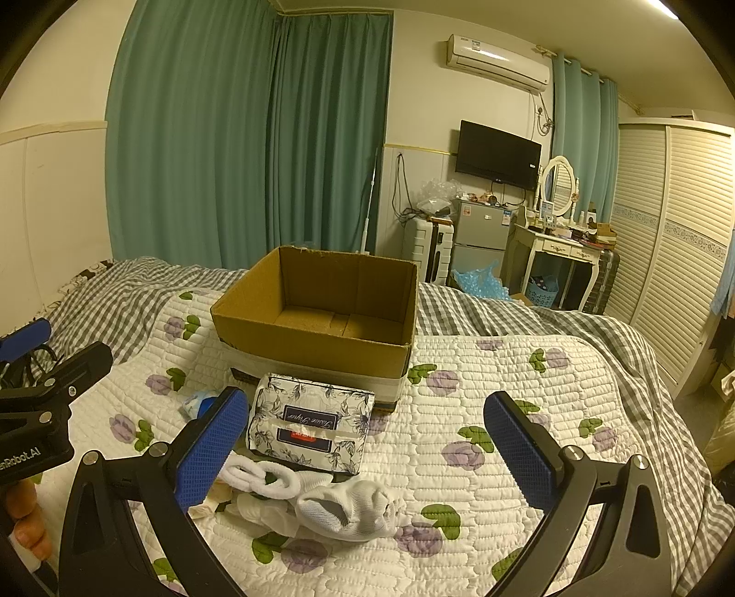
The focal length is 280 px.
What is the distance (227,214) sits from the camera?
1503 mm

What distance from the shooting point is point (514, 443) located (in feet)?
0.251

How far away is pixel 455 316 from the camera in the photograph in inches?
19.31

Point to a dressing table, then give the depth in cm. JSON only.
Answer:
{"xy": [561, 253], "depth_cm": 174.3}

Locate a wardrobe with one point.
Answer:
(675, 239)

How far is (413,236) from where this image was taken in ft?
6.005

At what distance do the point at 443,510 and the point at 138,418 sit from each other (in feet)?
1.236

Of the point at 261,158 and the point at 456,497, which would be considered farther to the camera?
the point at 261,158

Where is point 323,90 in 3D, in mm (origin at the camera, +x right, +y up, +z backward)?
(-339, 1707, -1714)

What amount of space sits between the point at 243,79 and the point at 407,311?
1.879m

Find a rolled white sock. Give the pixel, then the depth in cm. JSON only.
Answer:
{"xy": [262, 475], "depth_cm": 20.0}

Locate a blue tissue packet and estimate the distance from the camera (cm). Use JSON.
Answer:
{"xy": [198, 403], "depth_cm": 28.7}

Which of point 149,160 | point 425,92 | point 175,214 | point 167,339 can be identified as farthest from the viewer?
point 425,92

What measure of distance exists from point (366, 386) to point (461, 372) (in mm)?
159

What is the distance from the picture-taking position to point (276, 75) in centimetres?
158.0

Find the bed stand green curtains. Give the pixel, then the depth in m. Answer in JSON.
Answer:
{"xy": [248, 138], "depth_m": 1.554}

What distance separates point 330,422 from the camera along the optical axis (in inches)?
9.55

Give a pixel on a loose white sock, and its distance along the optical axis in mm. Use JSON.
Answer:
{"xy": [345, 505], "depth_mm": 169}

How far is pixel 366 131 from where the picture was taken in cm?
189.0

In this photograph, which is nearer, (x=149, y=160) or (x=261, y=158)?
(x=149, y=160)

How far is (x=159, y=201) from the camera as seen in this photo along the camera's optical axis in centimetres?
90.5

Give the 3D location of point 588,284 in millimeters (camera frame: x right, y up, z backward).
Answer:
(1852, 196, -1829)

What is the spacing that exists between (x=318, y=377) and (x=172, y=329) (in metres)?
0.285
